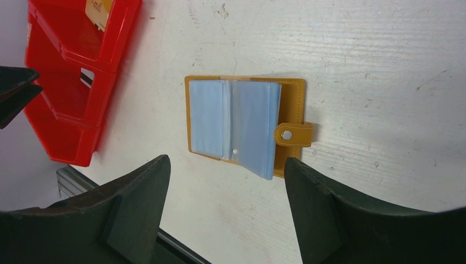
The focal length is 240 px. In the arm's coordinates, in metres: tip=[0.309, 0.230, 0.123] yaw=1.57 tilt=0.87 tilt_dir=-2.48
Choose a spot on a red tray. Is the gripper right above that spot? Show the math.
Red tray: at (68, 47)
Where the gripper would land: (279, 136)
Gap right in the image ≈ -0.313 m
Gap up in the image ≈ 0.094 m
Image right, in the arm's axes = (cos(yaw), sin(yaw)) = (cos(1.57), sin(1.57)) = (0.001, 1.000)
Image up, in the arm's axes = (-sin(yaw), cos(yaw)) = (-1.000, 0.001)
Move = gap right × image right + gap up × image up = -0.313 × (0.001, 1.000) + 0.094 × (-1.000, 0.001) = (-0.094, -0.313) m
Goal = tip + move = (0.309, 0.230) + (-0.094, -0.313) = (0.215, -0.083) m
Length of the move = √((-0.094)² + (-0.313)²) = 0.327 m
Lined up (within 0.02 m)? 0.327 ≥ 0.02, so no
